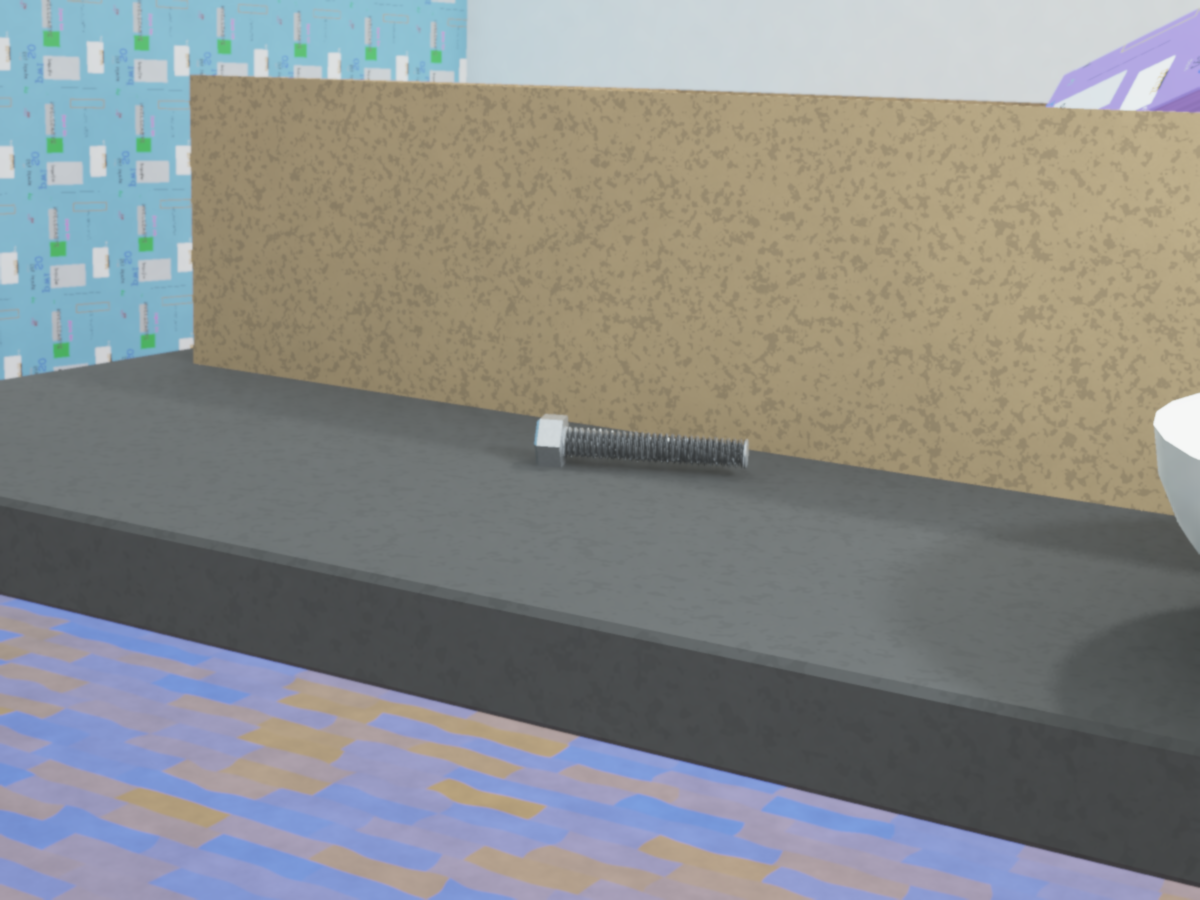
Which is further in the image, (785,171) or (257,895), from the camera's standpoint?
(257,895)

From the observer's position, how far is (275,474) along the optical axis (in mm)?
534

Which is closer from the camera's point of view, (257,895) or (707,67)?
(257,895)

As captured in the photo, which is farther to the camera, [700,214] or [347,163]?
[347,163]

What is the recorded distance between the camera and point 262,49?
4.038m

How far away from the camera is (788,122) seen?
56.8 cm

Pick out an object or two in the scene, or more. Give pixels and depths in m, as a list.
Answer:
- bolt [630, 446]: 0.553 m

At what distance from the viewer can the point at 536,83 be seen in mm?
4376

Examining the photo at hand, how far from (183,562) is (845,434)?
0.228 metres

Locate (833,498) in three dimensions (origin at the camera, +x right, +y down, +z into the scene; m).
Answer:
(0.072, 0.015, 0.528)

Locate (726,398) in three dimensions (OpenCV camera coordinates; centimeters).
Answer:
(4.4, -1.8, 59.7)

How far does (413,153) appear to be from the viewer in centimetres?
65.0

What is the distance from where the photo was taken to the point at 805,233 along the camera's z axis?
571 mm

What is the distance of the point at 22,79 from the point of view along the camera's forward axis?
3597 mm

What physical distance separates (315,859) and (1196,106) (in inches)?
60.93

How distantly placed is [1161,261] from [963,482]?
9.4 cm

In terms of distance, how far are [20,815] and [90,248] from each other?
6.495 ft

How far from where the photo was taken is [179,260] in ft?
12.999
